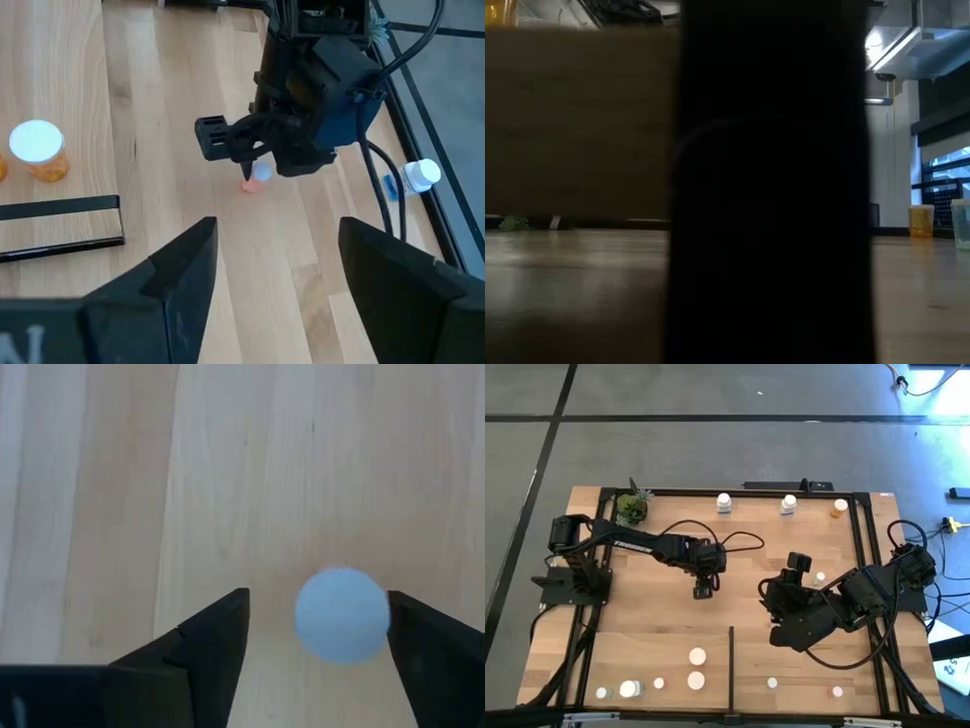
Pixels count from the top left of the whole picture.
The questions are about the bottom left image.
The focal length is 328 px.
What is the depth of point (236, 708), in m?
0.15
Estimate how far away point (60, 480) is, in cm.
16.5
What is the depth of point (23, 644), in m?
0.17
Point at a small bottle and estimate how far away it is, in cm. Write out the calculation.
Location: (341, 615)
Endpoints: (343, 568), (343, 664)
Size in pixels = 664 − 568 = 96 px
Physical size ≈ 2.6 cm
Depth = focal length × physical size / size in pixels = 328 × 2.6 / 96 = 8.9 cm
